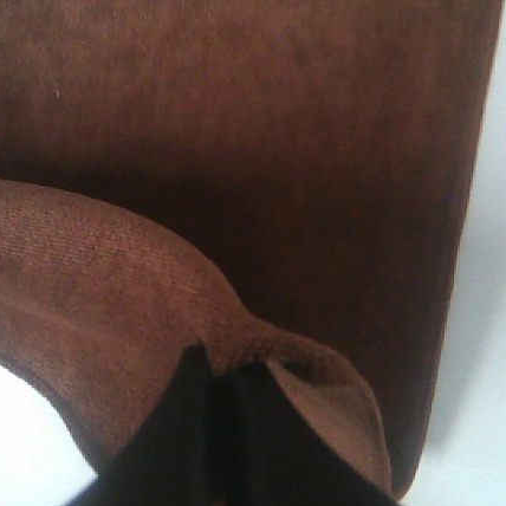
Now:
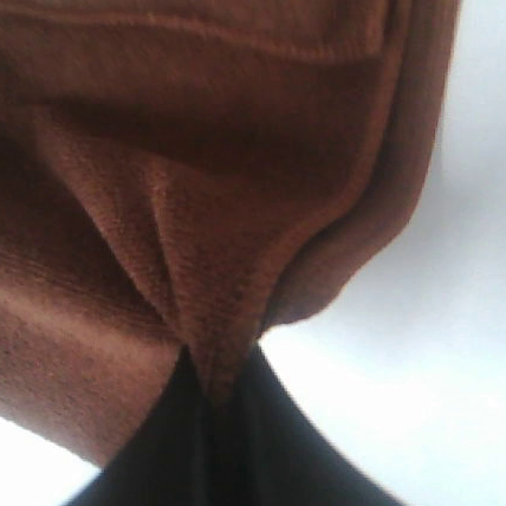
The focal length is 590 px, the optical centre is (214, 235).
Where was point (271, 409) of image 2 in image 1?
on the gripper
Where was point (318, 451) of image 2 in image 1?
on the gripper
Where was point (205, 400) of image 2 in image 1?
on the gripper
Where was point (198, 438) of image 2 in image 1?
on the gripper
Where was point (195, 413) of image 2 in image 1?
on the gripper
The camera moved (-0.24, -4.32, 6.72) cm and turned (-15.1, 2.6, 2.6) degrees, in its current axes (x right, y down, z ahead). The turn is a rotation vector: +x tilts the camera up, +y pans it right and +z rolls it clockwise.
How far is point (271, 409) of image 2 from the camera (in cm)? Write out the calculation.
Match in image 1: it moves with the camera, so can't triangulate
Depth by eye ≈ 9.0 cm
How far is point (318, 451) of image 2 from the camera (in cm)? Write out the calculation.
Match in image 1: it moves with the camera, so can't triangulate
Depth by eye ≈ 7.9 cm
